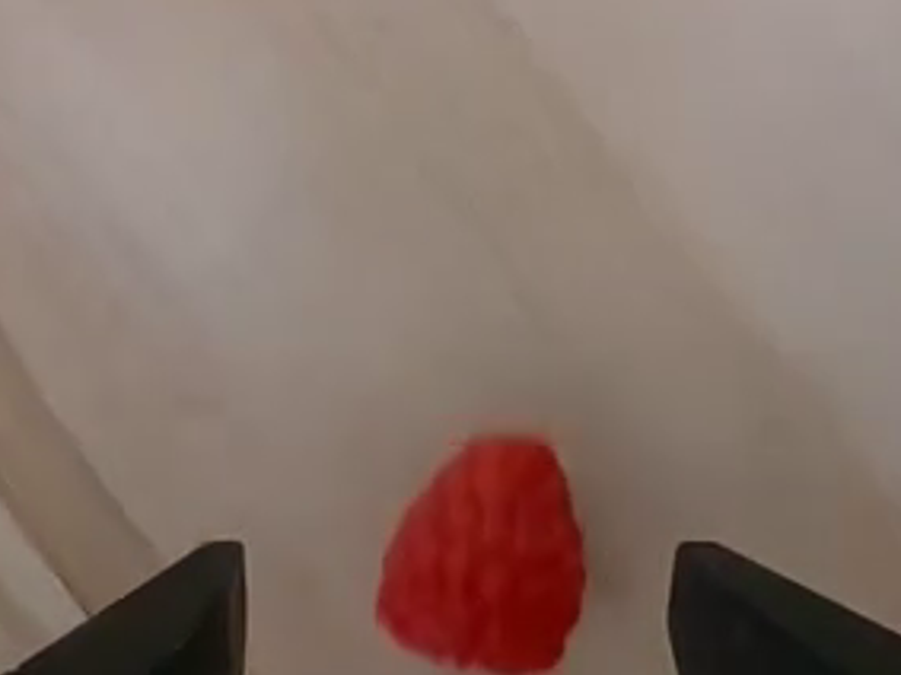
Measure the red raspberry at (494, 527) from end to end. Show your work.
Actual size ≈ 2.8 cm
Edges: (465, 668), (514, 437)
Size in the image = √((514 − 465)² + (668 − 437)²) = 236 px
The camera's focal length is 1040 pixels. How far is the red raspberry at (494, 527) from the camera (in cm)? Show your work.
Depth = focal length × actual size ÷ size in the image = 1040 × 2.8 ÷ 236 = 12.3 cm
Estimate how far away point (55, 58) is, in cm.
13.7
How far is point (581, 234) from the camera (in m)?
0.13
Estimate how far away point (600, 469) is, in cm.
13.0
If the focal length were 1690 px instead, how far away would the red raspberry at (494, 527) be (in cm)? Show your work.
Depth = focal length × actual size ÷ size in the image = 1690 × 2.8 ÷ 236 = 20.1 cm
